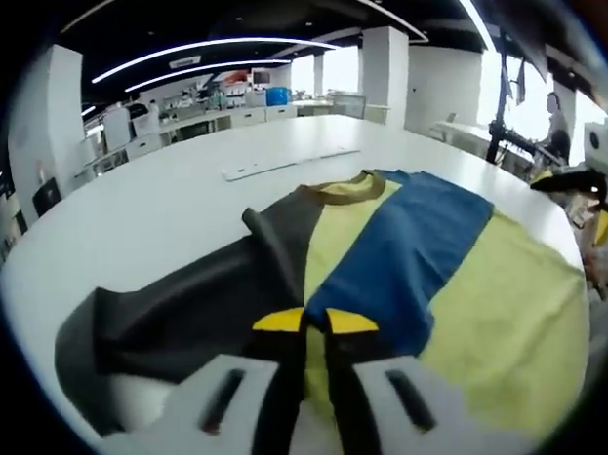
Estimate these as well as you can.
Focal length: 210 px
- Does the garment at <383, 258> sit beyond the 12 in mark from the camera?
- No.
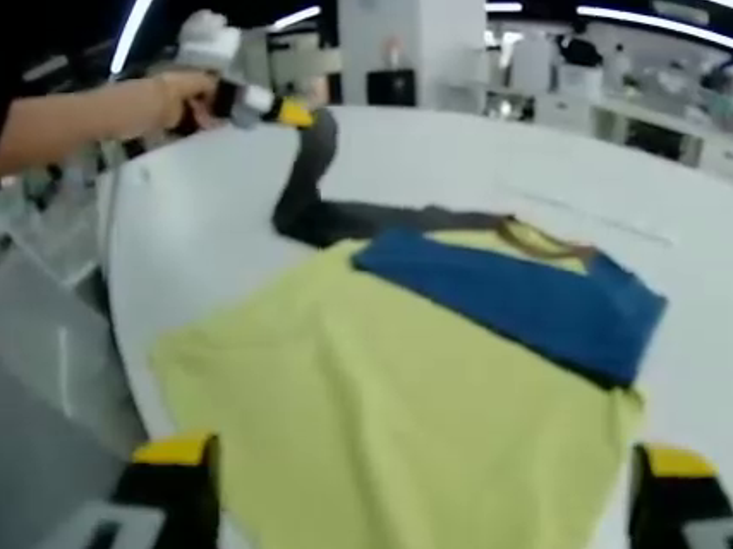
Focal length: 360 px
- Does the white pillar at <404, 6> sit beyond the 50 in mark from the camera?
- Yes.
